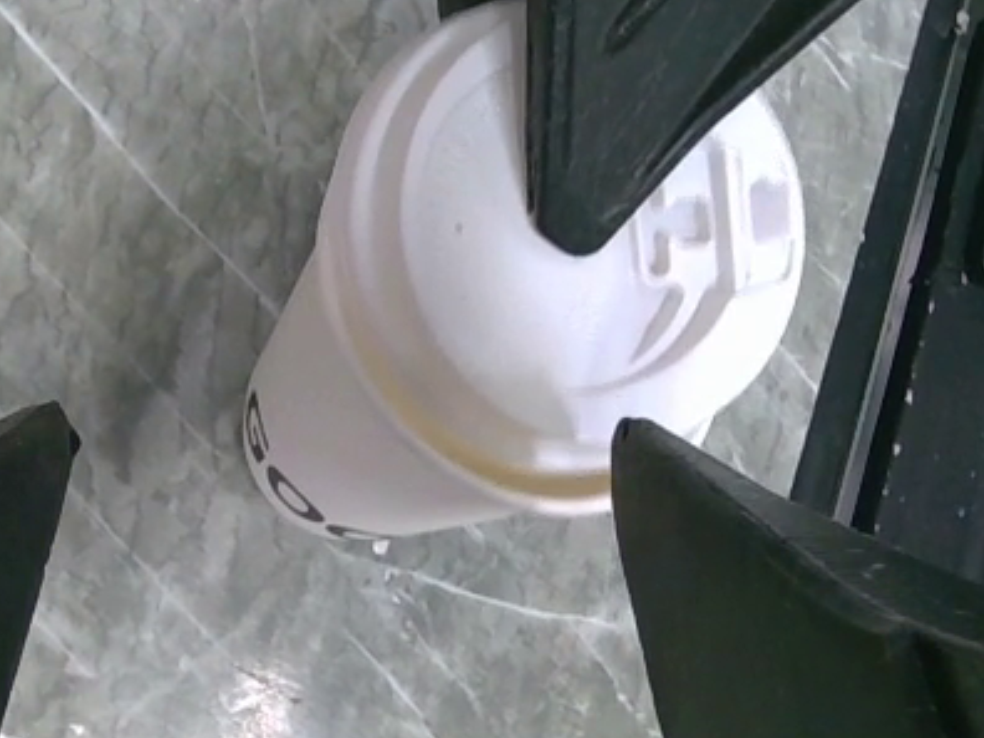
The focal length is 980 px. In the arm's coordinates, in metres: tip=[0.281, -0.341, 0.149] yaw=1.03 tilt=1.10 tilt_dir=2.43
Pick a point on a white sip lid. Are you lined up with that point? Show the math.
White sip lid: pixel (478, 304)
Where the gripper would land if it went straight down: (209, 469)
Offset right in the image: about 0.024 m
Offset up in the image: about 0.022 m
Image right, in the arm's axes = (cos(yaw), sin(yaw)) = (cos(1.03), sin(1.03)) = (0.515, 0.857)
Image up, in the arm's axes = (-sin(yaw), cos(yaw)) = (-0.857, 0.515)
Move = offset right * image right + offset up * image up = 0.024 * (0.515, 0.857) + 0.022 * (-0.857, 0.515) = (-0.006, 0.032) m
New position = tip + move = (0.281, -0.341) + (-0.006, 0.032) = (0.275, -0.309) m
Distance to move = sqrt((-0.006)^2 + 0.032^2) = 0.033 m
Lined up (within 0.02 m)? 0.033 >= 0.02, so no
